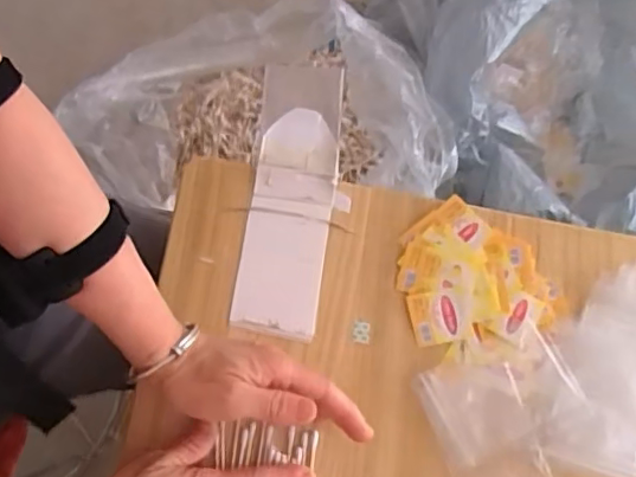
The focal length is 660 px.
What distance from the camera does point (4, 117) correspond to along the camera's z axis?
332 mm

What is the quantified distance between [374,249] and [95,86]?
0.551 meters

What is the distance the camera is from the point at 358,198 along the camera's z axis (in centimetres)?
52.3

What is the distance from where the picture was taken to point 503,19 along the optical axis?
2.954 feet

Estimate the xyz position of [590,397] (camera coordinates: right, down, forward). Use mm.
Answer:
(186, 109, 496)

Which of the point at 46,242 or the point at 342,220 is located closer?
the point at 46,242

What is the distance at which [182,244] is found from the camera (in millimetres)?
503

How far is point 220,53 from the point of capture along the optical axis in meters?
1.024

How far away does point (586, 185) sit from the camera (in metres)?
1.048

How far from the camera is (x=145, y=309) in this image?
0.401 metres

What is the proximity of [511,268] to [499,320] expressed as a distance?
41 mm

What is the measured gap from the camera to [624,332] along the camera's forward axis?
20.04 inches

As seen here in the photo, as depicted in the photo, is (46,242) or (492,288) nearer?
(46,242)

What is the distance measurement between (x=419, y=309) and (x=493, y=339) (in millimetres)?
55

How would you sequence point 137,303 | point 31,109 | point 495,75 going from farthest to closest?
point 495,75, point 137,303, point 31,109

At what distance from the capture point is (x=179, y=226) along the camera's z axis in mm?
510

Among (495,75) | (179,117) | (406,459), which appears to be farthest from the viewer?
(495,75)

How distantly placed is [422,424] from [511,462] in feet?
0.206

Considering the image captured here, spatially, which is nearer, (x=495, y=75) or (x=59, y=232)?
(x=59, y=232)

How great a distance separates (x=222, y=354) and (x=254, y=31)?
695 mm

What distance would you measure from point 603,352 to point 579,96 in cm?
71.5

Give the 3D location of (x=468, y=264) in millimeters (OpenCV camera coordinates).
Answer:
(109, 18, 510)

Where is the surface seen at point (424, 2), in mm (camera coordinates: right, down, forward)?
(180, -405, 1143)
